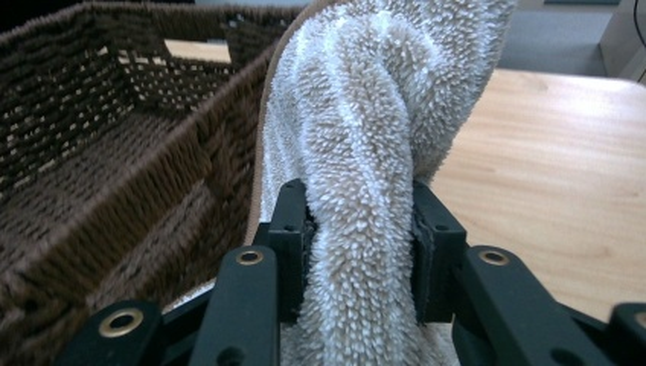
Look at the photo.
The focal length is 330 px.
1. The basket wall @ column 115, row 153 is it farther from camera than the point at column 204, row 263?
yes
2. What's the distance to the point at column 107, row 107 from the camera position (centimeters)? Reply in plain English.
The distance between the lens and the point at column 107, row 107 is 36.5 centimeters.
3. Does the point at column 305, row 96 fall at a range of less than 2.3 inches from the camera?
no
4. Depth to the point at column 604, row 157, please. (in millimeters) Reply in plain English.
The point at column 604, row 157 lies at roughly 276 millimeters from the camera.
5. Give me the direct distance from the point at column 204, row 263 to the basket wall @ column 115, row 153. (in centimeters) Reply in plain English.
The Euclidean distance from the point at column 204, row 263 to the basket wall @ column 115, row 153 measures 21.2 centimeters.
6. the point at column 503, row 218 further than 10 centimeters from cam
yes
